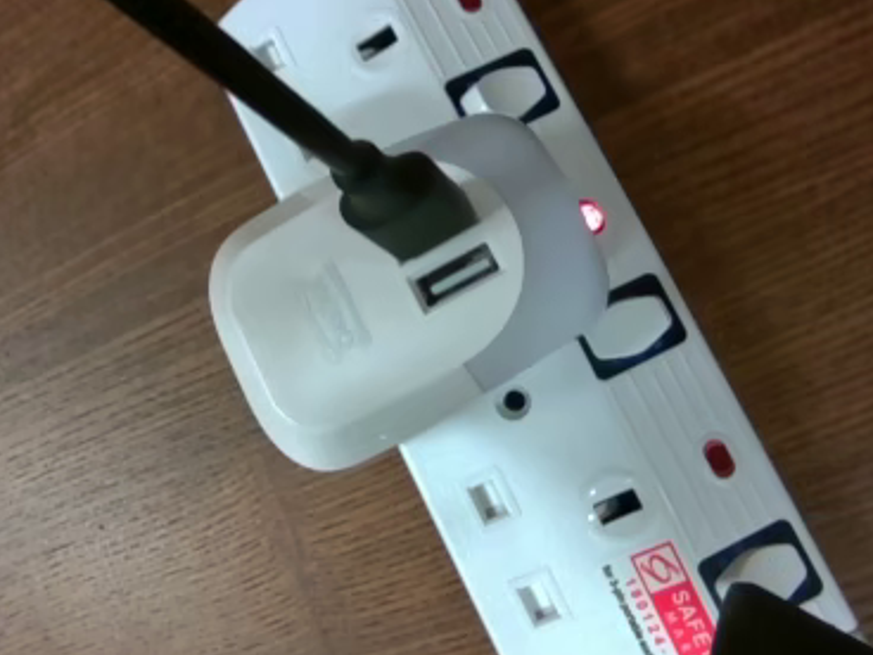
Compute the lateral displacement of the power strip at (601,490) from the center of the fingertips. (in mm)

Right 51 mm.

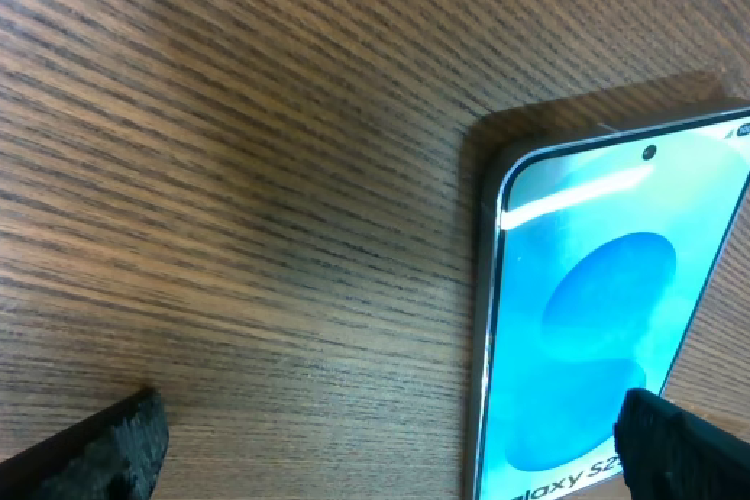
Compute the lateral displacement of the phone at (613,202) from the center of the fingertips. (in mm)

Right 49 mm.

